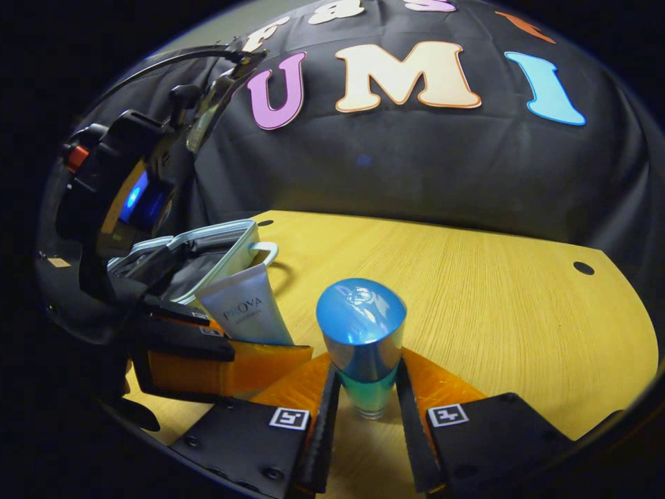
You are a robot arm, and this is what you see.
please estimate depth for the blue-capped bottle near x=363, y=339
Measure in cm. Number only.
7.2
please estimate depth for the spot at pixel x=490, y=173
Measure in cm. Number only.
39.1
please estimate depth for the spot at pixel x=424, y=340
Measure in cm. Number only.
21.3
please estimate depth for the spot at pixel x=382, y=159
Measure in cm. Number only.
51.7
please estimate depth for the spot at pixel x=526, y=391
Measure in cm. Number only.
10.7
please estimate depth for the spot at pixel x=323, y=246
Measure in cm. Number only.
49.1
